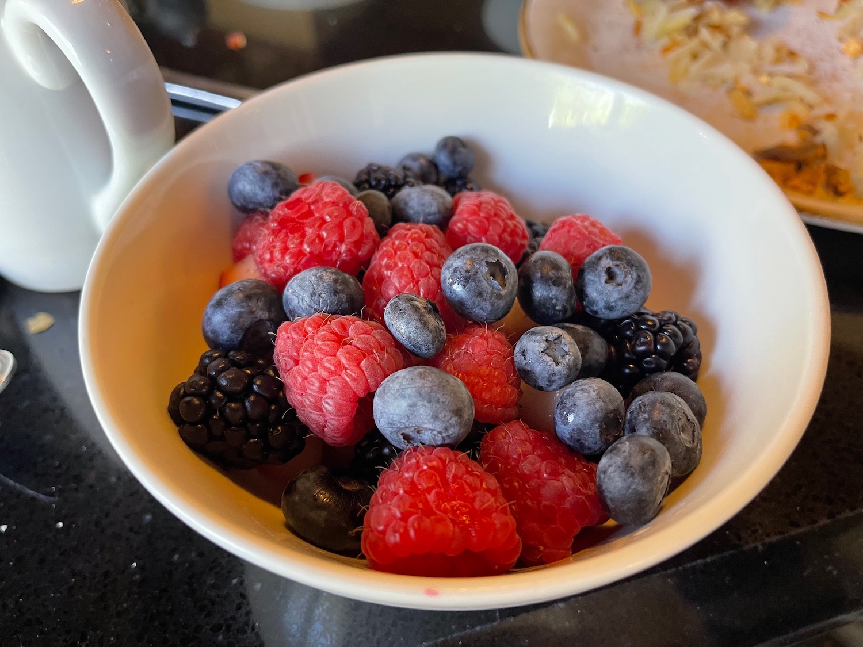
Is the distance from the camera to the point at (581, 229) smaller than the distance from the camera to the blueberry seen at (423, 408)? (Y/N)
N

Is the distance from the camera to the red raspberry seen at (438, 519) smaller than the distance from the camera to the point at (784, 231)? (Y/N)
Y

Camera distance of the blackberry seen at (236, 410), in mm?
Maybe 128 mm.

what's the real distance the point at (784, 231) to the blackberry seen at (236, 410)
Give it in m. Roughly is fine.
Roughly 0.10 m.

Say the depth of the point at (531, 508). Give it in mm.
Close to 122 mm.

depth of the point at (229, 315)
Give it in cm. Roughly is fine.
Its depth is about 14 cm.

